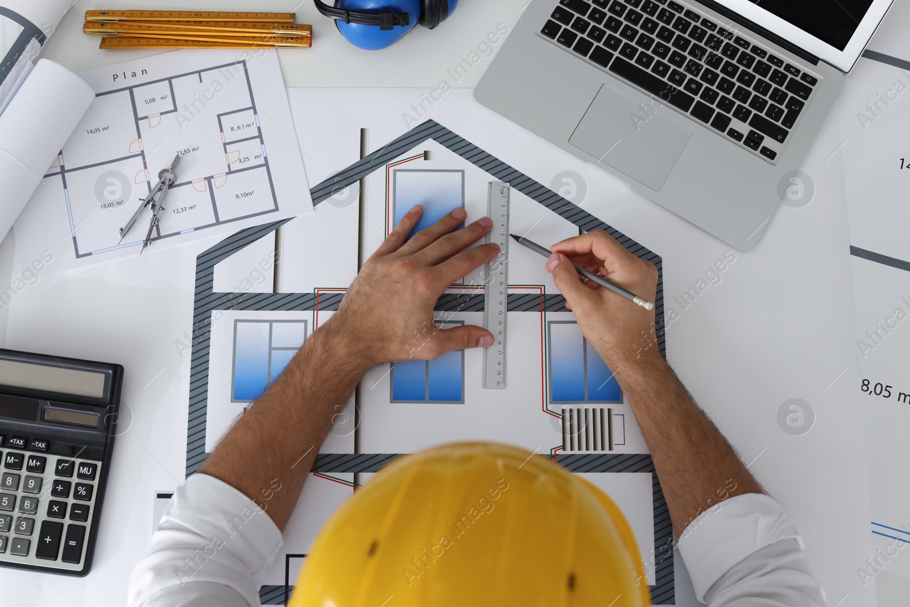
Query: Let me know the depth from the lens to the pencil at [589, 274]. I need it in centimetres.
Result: about 69.2 centimetres
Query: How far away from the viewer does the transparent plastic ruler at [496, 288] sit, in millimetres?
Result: about 727 millimetres
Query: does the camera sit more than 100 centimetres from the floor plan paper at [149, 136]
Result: no
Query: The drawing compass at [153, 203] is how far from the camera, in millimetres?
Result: about 738 millimetres
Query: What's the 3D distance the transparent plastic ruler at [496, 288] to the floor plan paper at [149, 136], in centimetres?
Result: about 39.6 centimetres
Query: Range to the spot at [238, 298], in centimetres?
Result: about 72.3 centimetres
